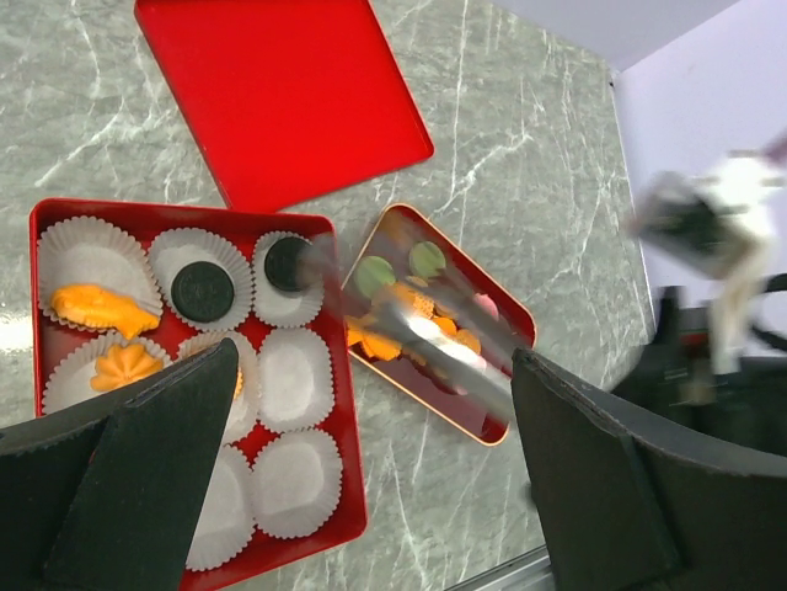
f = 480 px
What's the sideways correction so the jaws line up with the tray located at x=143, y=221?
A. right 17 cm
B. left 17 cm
B. left 17 cm
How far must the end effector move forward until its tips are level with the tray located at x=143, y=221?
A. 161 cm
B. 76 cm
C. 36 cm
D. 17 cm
D. 17 cm
